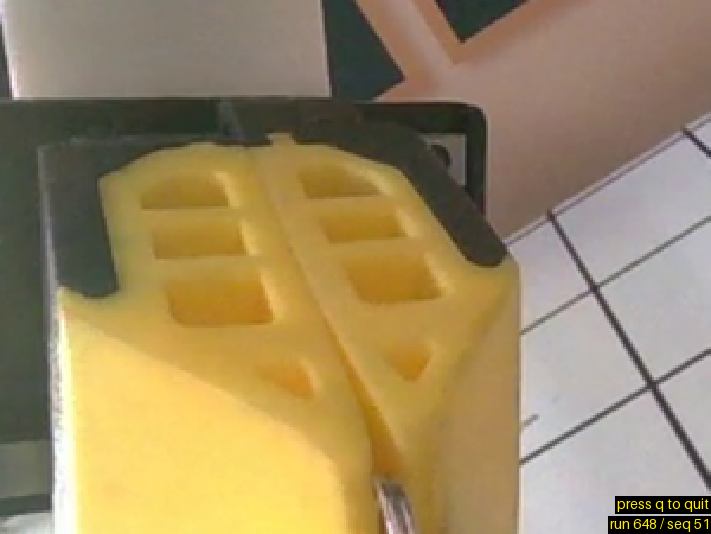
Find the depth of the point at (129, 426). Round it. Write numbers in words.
ten centimetres
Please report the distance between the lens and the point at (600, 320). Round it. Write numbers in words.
fifty-seven centimetres
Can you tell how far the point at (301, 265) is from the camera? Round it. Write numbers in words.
twelve centimetres
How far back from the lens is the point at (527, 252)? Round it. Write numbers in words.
sixty-seven centimetres
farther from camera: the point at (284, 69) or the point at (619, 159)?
the point at (619, 159)
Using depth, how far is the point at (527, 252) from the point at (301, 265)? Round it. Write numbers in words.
fifty-six centimetres
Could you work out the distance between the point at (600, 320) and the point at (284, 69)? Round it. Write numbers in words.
forty-three centimetres
